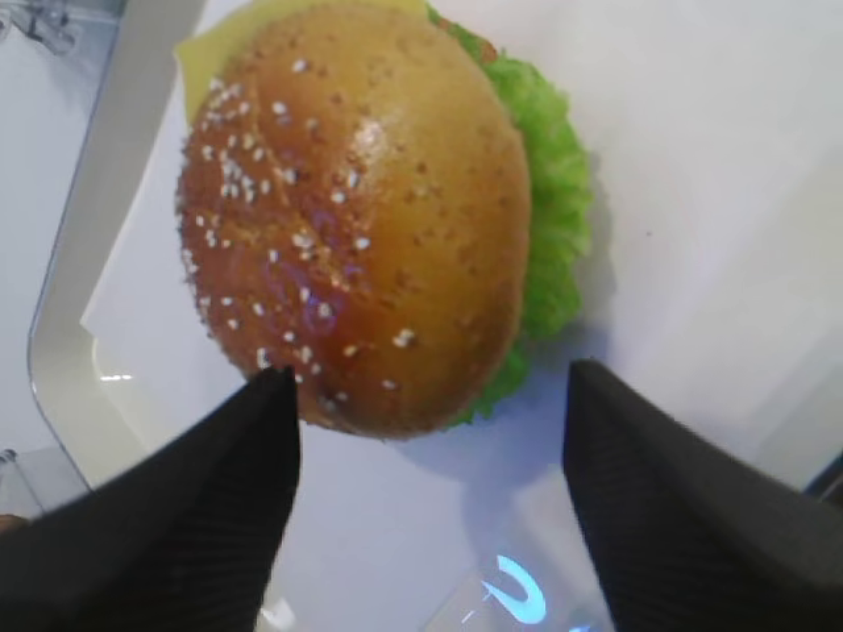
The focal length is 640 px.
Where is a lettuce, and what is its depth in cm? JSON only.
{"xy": [553, 198], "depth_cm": 15.1}
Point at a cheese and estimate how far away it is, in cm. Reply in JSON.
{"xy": [204, 59], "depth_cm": 16.8}
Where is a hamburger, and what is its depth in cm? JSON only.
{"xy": [357, 212], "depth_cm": 11.3}
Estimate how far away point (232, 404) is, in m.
0.100
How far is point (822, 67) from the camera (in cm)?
13.4
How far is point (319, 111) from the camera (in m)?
0.116
